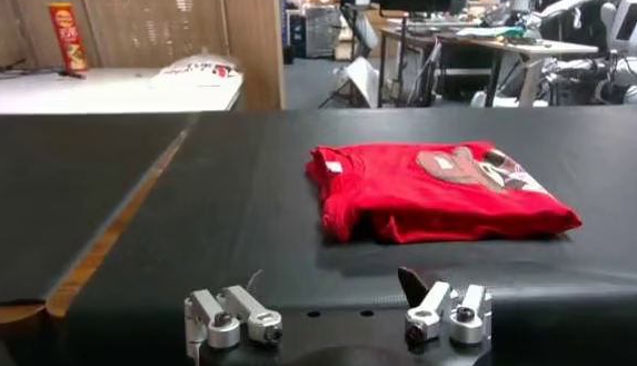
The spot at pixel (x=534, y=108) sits 31.8 inches from the camera.
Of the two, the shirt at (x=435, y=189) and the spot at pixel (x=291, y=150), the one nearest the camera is the shirt at (x=435, y=189).
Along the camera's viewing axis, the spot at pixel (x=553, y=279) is 12.8 inches out.
